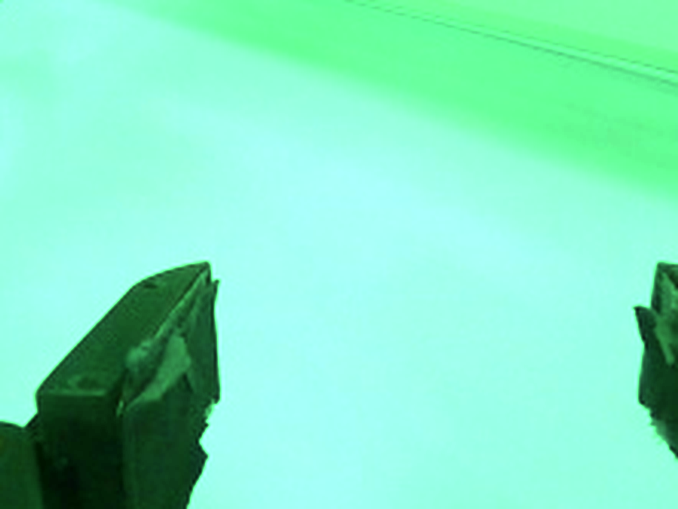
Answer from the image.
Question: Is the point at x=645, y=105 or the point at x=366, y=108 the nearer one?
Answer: the point at x=645, y=105

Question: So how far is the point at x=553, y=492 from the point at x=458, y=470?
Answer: 1.1 in

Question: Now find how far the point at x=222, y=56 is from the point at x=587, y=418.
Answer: 10.3 in

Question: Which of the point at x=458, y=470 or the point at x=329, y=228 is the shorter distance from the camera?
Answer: the point at x=458, y=470

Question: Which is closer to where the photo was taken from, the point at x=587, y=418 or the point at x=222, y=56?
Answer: the point at x=587, y=418

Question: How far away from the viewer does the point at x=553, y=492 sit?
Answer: 7.2 in

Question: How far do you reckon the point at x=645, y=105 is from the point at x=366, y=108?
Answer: 4.5 in

